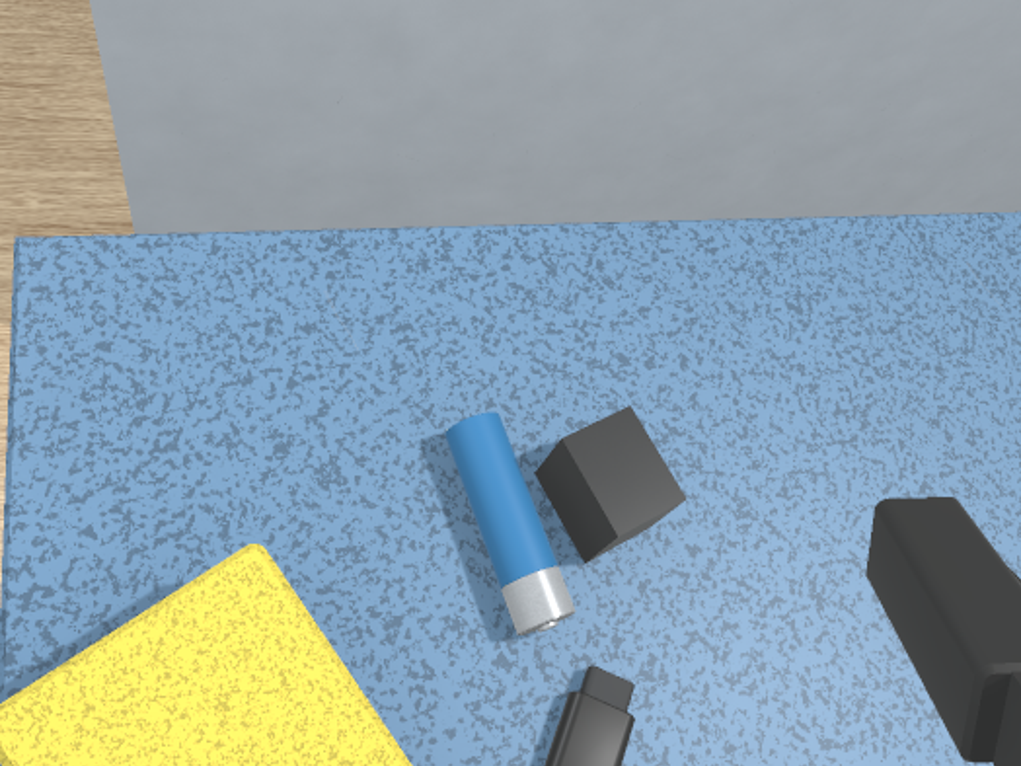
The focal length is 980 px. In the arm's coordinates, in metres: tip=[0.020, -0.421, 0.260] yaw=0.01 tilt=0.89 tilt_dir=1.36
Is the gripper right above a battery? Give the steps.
Battery: pixel (509, 523)
Where the gripper would land, going straight down: (305, 720)
Error right in the picture ≈ 0.055 m
Error up in the picture ≈ 0.055 m
Picture right, in the arm's axes = (cos(yaw), sin(yaw)) = (cos(0.01), sin(0.01)) = (1.000, 0.010)
Picture up, in the arm's axes = (-sin(yaw), cos(yaw)) = (-0.010, 1.000)
Move = error right · picture right + error up · picture up = 0.055 · (1.000, 0.010) + 0.055 · (-0.010, 1.000) = (0.054, 0.056) m
Target = tip + move = (0.020, -0.421) + (0.054, 0.056) = (0.074, -0.365) m
Length of the move = √(0.054² + 0.056²) = 0.078 m
Lined up (within 0.02 m)? 0.078 ≥ 0.02, so no
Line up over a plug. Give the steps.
Plug: pixel (589, 749)
Where the gripper would land, going straight down: (305, 720)
Error right in the picture ≈ 0.079 m
Error up in the picture ≈ -0.006 m
Picture right, in the arm's axes = (cos(yaw), sin(yaw)) = (cos(0.01), sin(0.01)) = (1.000, 0.010)
Picture up, in the arm's axes = (-sin(yaw), cos(yaw)) = (-0.010, 1.000)
Move = error right · picture right + error up · picture up = 0.079 · (1.000, 0.010) + (-0.006) · (-0.010, 1.000) = (0.079, -0.005) m
Target = tip + move = (0.020, -0.421) + (0.079, -0.005) = (0.099, -0.426) m
Length of the move = √(0.079² + (-0.005)²) = 0.079 m
Lined up to begin with (within 0.02 m)? 0.079 ≥ 0.02, so no
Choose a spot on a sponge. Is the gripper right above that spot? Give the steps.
Sponge: pixel (219, 745)
Where the gripper would land, going straight down: (305, 720)
Error right in the picture ≈ -0.019 m
Error up in the picture ≈ -0.006 m
Picture right, in the arm's axes = (cos(yaw), sin(yaw)) = (cos(0.01), sin(0.01)) = (1.000, 0.010)
Picture up, in the arm's axes = (-sin(yaw), cos(yaw)) = (-0.010, 1.000)
Move = error right · picture right + error up · picture up = -0.019 · (1.000, 0.010) + (-0.006) · (-0.010, 1.000) = (-0.019, -0.006) m
Target = tip + move = (0.020, -0.421) + (-0.019, -0.006) = (0.001, -0.427) m
Length of the move = √((-0.019)² + (-0.006)²) = 0.01992 m
Lined up (within 0.02 m)? 0.01992 < 0.02, so yes
